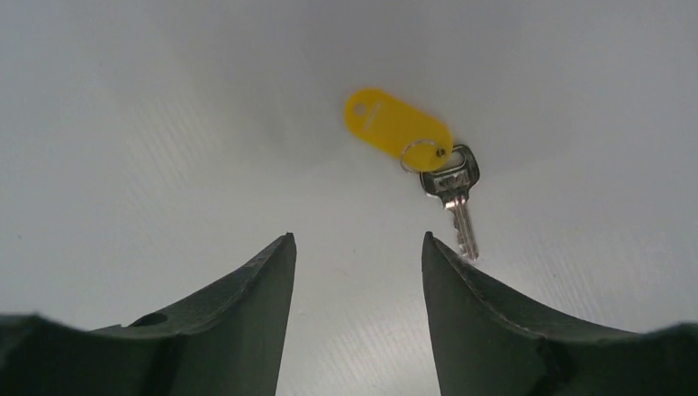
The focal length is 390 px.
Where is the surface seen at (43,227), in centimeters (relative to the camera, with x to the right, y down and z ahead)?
(-17.0, 1.7, 22.0)

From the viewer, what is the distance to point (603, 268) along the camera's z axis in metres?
0.168

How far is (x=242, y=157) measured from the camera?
18.7 centimetres

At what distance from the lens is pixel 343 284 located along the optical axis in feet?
0.636

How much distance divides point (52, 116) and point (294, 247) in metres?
0.150

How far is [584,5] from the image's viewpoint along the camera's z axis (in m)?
0.145

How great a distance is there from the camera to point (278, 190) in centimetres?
18.8

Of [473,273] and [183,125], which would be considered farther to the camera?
[183,125]

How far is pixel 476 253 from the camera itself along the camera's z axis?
177 millimetres

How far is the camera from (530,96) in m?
0.157

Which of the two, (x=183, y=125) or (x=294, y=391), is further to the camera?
(x=294, y=391)

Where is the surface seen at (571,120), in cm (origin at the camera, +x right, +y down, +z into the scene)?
(9.1, -3.2, 15.6)

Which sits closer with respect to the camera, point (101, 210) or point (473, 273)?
point (473, 273)

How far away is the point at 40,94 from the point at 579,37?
0.820ft

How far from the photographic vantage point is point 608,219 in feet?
0.534

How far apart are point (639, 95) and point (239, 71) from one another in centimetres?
16.7

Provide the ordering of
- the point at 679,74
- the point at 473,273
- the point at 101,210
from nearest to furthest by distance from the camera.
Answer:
1. the point at 473,273
2. the point at 679,74
3. the point at 101,210

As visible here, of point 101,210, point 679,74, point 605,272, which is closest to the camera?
point 679,74

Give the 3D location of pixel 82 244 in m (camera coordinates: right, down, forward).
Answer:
(-0.148, 0.026, 0.218)

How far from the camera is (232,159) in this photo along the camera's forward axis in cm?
18.8

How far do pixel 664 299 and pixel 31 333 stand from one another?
0.712ft

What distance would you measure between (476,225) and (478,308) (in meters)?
0.098

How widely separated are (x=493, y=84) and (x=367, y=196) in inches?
2.83
